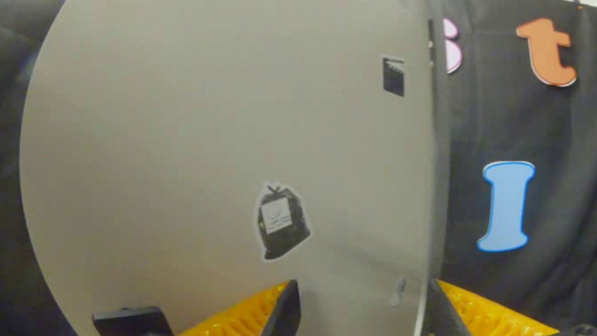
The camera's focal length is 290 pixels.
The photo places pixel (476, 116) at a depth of 67.7 centimeters.
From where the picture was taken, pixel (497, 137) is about 65.4 centimeters away.
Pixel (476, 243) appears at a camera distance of 68.8 centimeters.
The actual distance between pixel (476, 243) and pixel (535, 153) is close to 34.6 centimeters.
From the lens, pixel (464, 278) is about 70.2 centimeters away.
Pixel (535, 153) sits 60.4 centimeters from the camera.
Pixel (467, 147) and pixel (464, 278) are 45.4 centimeters apart.
